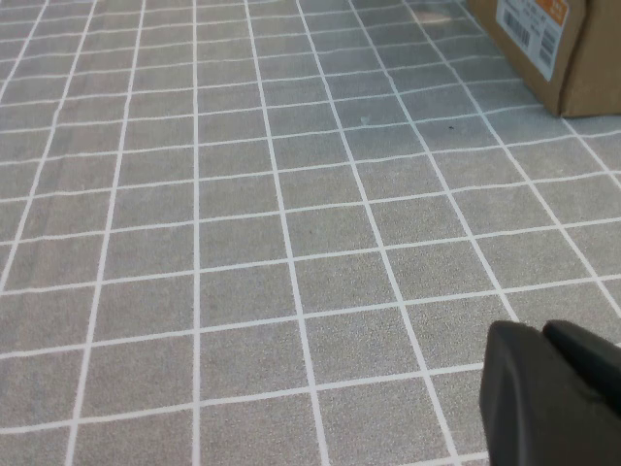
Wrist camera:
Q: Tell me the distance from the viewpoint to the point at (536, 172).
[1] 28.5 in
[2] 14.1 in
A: 2
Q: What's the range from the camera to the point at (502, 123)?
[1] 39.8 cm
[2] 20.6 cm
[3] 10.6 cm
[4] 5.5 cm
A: 1
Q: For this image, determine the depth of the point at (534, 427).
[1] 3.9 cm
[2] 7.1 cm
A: 2
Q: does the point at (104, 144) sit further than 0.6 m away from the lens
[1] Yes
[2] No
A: 2
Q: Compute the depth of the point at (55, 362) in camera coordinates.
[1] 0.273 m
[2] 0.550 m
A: 1
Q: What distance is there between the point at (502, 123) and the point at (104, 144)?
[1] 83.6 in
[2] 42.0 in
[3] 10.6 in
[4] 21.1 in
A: 3
